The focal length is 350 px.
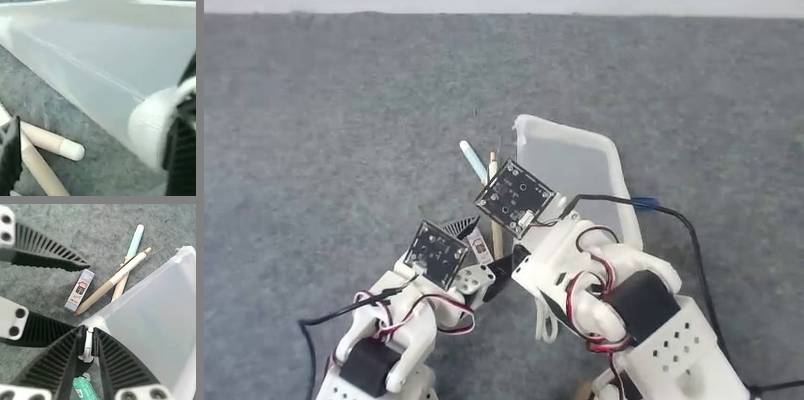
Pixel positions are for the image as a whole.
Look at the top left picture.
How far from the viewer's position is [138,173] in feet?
0.680

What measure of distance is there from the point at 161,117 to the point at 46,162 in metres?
0.088

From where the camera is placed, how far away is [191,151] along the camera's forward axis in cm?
10.7

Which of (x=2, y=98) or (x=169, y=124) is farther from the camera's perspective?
(x=2, y=98)

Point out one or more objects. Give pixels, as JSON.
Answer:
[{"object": "pouch", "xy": [112, 47]}]

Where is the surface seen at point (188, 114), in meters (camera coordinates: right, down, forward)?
(0.025, 0.004, 0.101)

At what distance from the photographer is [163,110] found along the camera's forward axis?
13.8cm

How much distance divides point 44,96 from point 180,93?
0.143 meters

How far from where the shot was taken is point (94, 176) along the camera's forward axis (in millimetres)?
207

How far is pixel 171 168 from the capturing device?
10.2cm

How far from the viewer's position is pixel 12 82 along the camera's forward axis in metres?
0.243

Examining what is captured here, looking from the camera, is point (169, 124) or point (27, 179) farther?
point (27, 179)

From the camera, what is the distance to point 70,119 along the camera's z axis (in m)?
0.227

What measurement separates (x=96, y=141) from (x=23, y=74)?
0.073 m

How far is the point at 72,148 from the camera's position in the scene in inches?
8.15

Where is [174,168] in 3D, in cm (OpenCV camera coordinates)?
(2.0, 1.9, 10.1)

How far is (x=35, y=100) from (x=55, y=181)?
0.208 ft
